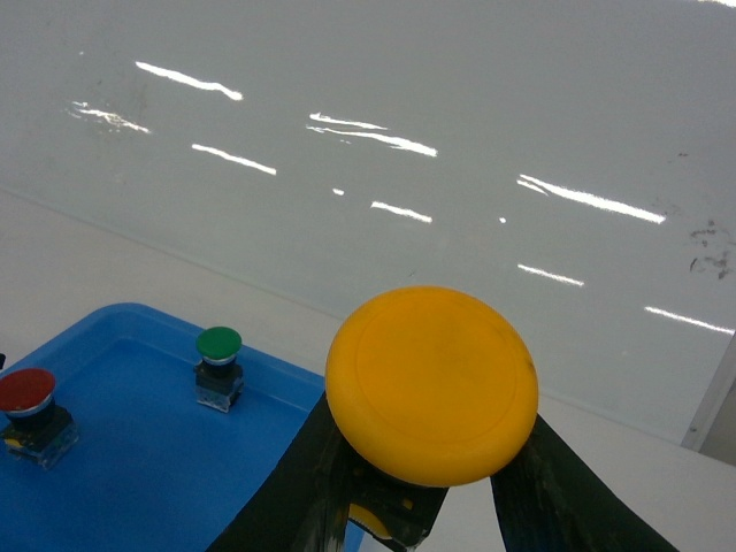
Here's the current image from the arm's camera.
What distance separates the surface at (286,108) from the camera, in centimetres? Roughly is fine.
57 cm

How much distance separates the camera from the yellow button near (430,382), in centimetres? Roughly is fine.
7 cm

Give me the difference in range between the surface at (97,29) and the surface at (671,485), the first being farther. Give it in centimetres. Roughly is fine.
15 cm

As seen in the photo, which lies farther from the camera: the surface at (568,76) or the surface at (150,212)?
the surface at (150,212)

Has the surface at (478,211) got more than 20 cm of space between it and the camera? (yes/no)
yes

